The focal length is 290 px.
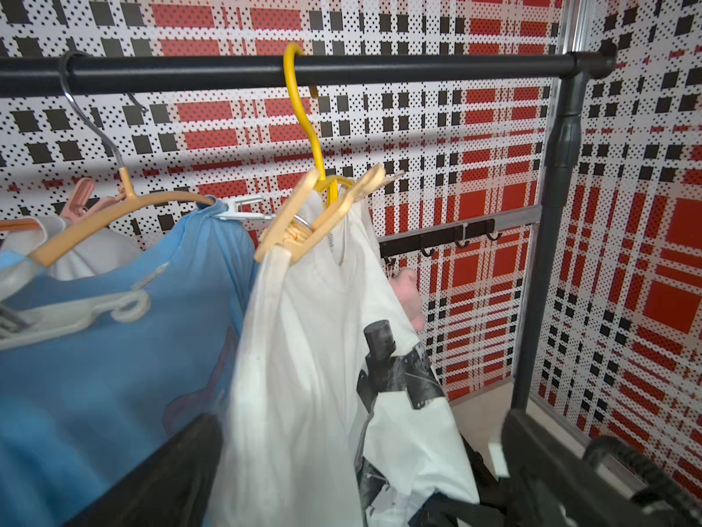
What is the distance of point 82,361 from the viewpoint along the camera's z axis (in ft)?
0.552

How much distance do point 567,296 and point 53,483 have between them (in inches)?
33.95

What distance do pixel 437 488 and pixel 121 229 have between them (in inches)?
20.11

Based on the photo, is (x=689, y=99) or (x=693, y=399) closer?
(x=689, y=99)

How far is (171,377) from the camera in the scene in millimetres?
240

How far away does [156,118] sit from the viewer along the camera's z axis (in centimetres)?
40.1

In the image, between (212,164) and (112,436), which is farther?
(212,164)

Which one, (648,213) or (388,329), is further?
(648,213)

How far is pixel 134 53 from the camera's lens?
372 mm

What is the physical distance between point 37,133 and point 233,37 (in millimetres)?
263

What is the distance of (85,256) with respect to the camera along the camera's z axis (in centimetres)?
30.0

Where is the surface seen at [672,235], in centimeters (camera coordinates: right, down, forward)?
(55.3, -4.5, 49.1)

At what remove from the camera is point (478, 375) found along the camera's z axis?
0.830m

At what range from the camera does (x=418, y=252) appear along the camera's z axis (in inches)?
24.63

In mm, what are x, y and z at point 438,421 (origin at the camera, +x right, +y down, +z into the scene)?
(99, 166, 330)

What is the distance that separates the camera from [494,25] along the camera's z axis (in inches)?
20.23

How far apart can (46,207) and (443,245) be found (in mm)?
648
